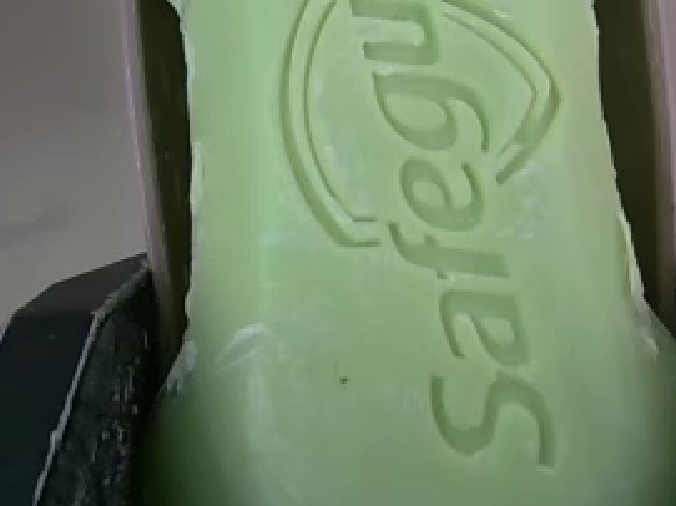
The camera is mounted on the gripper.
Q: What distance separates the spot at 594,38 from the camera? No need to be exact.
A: 3 inches
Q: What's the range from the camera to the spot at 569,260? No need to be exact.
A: 3 inches
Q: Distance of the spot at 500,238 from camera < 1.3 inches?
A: No
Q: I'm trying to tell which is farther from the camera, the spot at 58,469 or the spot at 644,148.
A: The spot at 644,148
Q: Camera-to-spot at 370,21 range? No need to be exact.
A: 3 inches
